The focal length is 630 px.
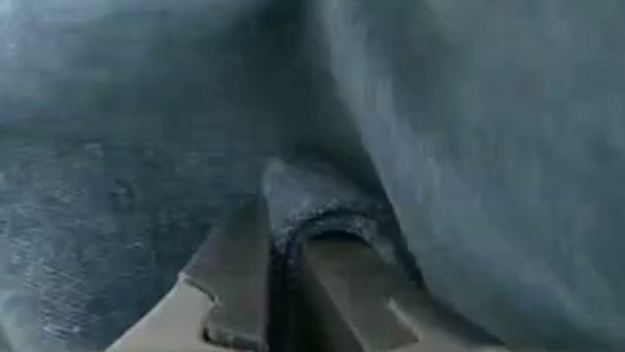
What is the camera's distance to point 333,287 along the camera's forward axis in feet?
0.246

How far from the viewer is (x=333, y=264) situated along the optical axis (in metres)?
0.081

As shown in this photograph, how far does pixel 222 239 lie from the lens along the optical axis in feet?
0.286

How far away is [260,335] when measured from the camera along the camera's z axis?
0.064 meters

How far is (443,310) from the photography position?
0.072 metres

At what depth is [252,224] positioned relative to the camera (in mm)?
93

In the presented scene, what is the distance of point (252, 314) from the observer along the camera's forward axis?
0.067m

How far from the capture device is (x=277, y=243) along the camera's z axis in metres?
0.090

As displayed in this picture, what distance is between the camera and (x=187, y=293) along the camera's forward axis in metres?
0.070
